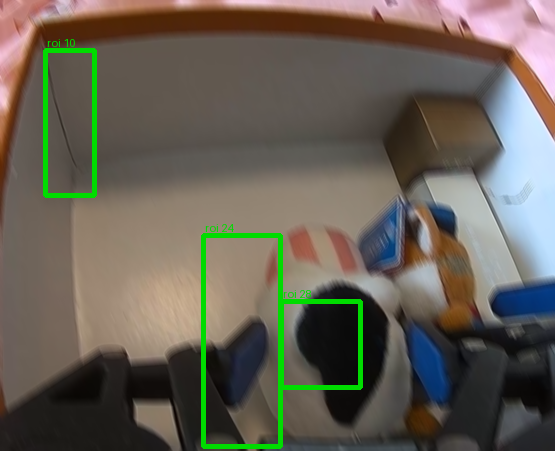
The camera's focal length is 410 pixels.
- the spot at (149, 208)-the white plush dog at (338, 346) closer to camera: the white plush dog at (338, 346)
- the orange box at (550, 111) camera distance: 214 millimeters
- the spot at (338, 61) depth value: 227 millimeters
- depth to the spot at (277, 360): 139 millimeters
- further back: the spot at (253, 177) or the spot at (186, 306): the spot at (253, 177)
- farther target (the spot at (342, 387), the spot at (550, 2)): the spot at (550, 2)
